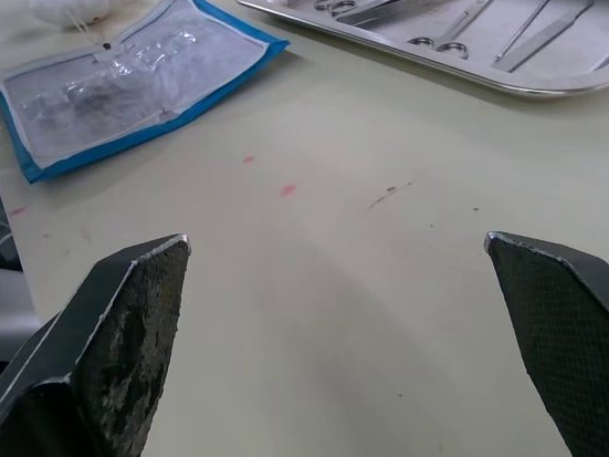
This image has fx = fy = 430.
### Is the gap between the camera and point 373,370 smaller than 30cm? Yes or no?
Yes.

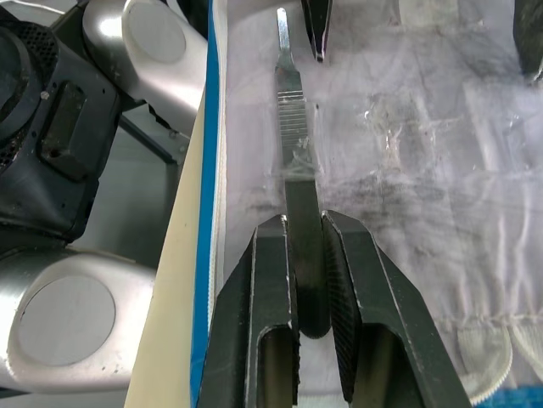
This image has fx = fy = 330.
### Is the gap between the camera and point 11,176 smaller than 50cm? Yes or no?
Yes.

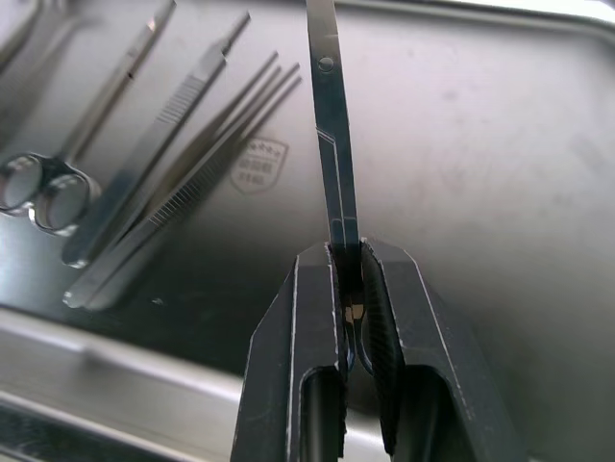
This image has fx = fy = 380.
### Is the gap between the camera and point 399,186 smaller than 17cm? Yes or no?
Yes.

